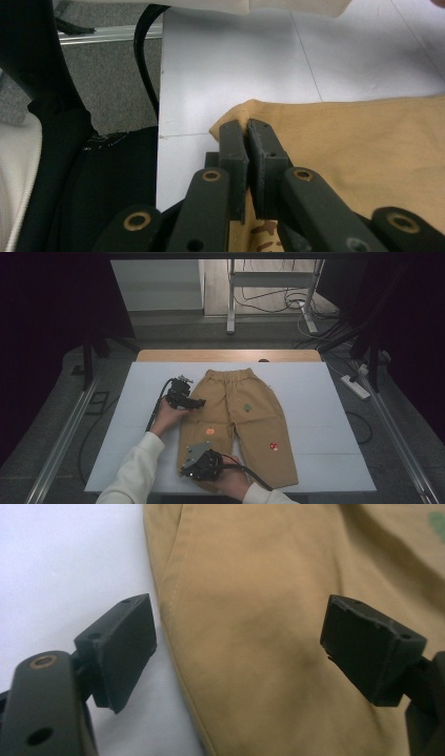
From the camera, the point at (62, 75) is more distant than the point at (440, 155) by 135mm.
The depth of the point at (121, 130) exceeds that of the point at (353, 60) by 666mm.
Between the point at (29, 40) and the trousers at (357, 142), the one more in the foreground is the trousers at (357, 142).
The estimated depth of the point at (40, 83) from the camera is 267mm.
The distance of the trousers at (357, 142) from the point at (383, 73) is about 63mm.
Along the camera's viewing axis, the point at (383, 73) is 164mm out.
